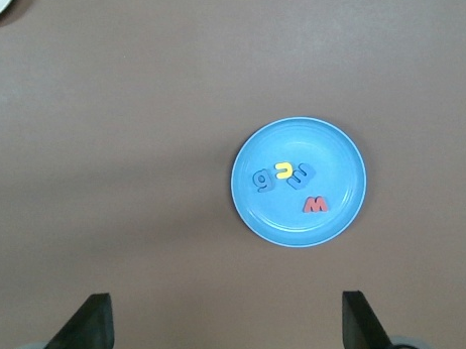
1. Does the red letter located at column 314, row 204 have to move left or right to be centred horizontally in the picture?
left
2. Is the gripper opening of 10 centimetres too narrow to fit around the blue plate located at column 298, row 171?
yes
